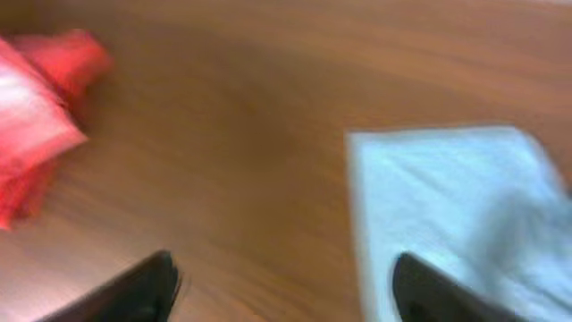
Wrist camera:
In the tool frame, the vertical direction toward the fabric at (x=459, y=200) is down.
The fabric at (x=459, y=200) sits 22 centimeters from the gripper's fingertips.
